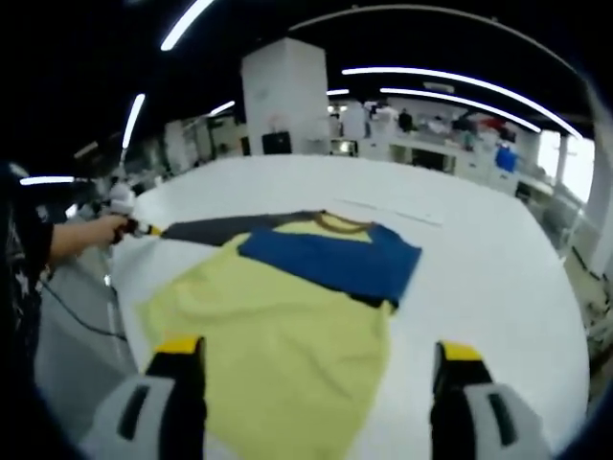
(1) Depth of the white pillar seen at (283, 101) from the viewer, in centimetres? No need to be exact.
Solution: 227
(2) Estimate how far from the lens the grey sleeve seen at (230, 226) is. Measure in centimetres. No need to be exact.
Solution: 45
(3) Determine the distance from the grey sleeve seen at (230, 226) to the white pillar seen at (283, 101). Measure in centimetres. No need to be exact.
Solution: 275
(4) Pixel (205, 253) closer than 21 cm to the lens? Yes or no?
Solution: No.
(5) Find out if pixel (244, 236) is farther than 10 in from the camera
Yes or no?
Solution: Yes.
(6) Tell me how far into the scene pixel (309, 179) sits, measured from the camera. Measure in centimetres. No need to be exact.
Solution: 72
